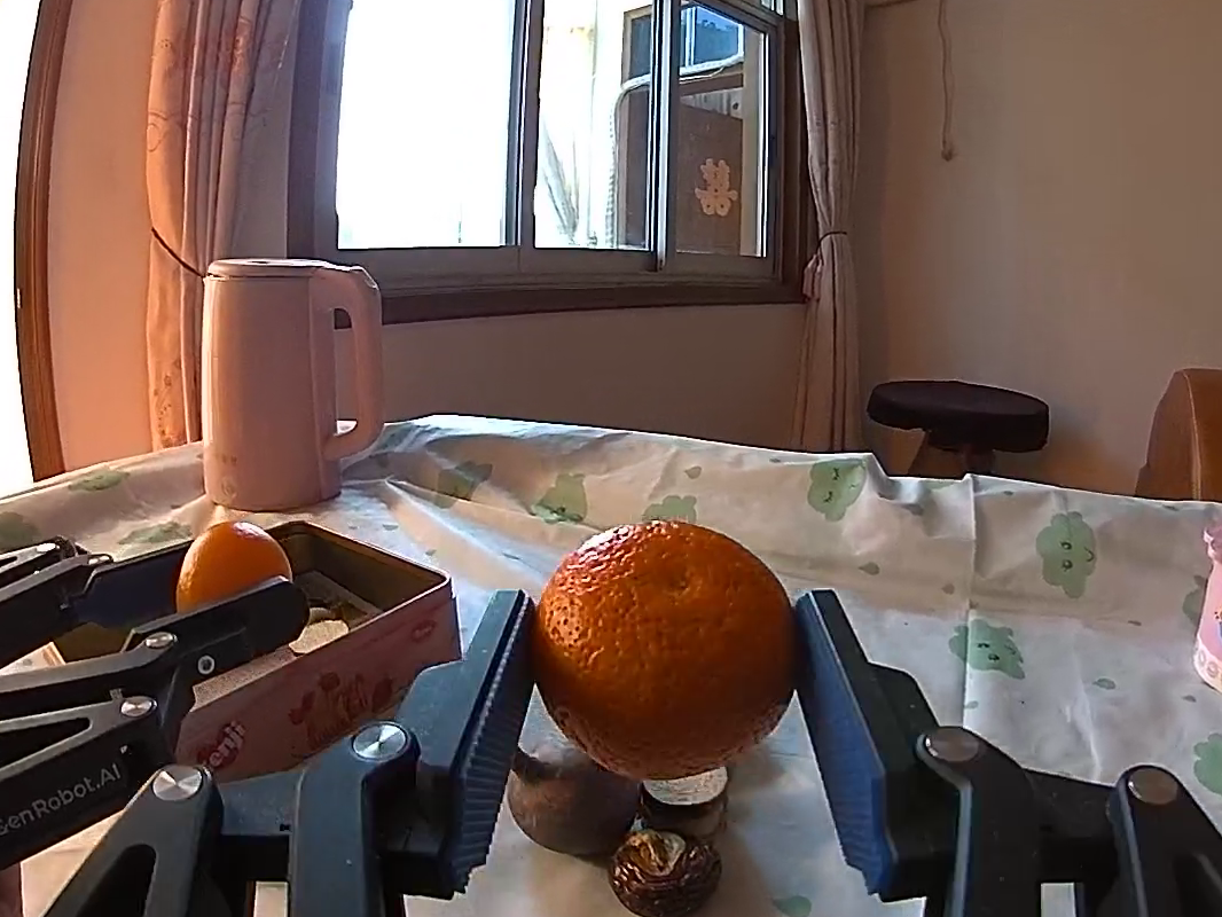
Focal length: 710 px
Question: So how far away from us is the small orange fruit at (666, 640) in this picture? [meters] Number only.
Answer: 0.101

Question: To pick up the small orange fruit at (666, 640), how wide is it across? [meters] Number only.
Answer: 0.042

